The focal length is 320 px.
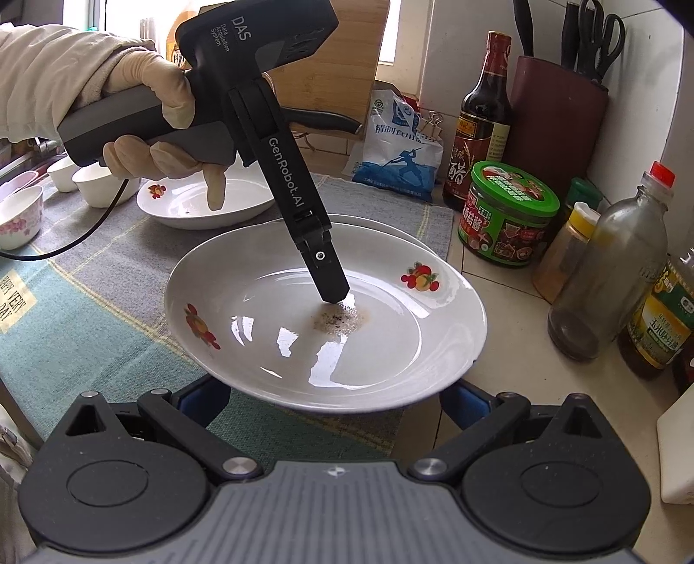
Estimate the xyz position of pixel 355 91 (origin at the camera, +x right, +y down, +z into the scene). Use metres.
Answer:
(0.026, -0.297, 0.400)

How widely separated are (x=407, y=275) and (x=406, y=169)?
24.6 cm

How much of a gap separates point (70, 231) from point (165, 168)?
11.01 inches

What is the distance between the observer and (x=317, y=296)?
181mm

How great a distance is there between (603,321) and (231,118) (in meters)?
0.288

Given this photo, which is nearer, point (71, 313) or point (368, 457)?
point (368, 457)

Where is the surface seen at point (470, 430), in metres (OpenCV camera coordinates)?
(0.032, 0.032, 0.068)

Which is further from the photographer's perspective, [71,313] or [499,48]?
[499,48]

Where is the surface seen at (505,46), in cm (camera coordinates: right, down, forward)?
(19.4, -29.0, 25.0)

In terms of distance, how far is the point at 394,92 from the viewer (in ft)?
1.271

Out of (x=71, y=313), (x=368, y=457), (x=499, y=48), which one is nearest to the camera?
(x=368, y=457)

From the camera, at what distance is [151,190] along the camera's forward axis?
1.066 feet

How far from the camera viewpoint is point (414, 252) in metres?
0.198

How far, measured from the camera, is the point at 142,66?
0.125m

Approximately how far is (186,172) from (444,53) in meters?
0.421

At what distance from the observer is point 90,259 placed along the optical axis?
0.264 meters

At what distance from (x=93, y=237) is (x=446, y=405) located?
0.388 m

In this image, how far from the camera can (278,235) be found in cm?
19.6

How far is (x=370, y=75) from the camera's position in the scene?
0.385 meters

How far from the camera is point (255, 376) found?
13.5 cm

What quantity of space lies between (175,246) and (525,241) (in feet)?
1.141

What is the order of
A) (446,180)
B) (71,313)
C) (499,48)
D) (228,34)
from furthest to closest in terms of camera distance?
1. (446,180)
2. (499,48)
3. (71,313)
4. (228,34)
